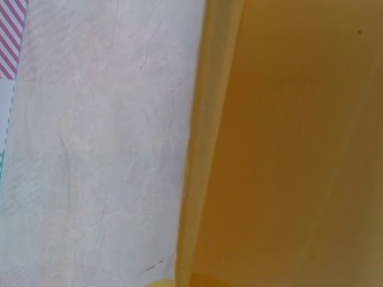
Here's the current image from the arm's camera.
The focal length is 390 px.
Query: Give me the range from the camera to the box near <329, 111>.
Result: It's 13.6 cm away.
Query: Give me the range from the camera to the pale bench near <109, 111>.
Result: It's 25.8 cm away.
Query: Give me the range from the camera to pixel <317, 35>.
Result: It's 14.0 cm away.
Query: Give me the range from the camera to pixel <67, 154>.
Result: It's 30.1 cm away.
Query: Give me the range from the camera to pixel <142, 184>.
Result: It's 23.1 cm away.
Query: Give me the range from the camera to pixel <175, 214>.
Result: It's 21.0 cm away.
